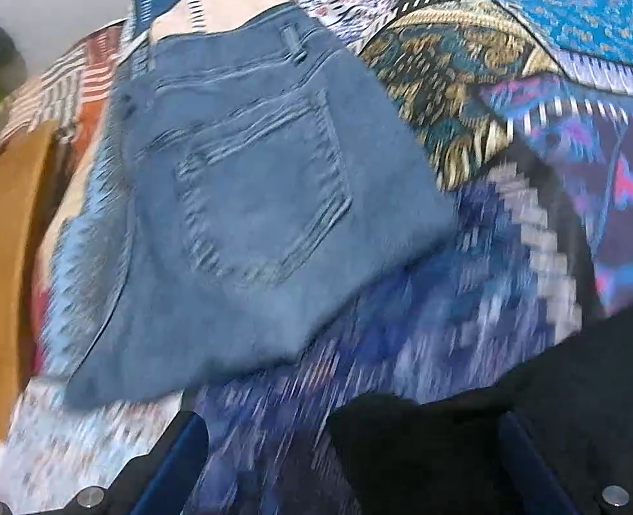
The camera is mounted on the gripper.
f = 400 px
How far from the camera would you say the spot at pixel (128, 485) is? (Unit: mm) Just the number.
67
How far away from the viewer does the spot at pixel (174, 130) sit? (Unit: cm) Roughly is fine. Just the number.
29
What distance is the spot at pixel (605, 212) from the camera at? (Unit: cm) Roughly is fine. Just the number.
12
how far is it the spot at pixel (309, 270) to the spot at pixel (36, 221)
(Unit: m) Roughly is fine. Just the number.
0.39
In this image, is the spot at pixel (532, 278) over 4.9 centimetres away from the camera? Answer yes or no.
Yes.
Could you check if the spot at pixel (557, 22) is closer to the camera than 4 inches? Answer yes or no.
No.
